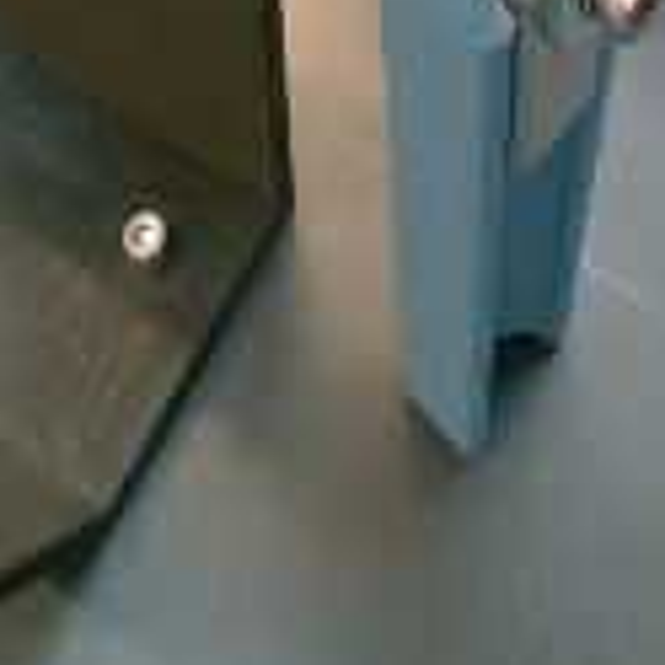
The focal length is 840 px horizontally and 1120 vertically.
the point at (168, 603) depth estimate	18.7 centimeters
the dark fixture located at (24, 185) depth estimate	22.1 centimeters
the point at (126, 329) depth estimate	20.4 centimeters
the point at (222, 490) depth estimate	19.6 centimeters
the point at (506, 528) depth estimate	19.0 centimeters
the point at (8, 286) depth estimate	20.9 centimeters
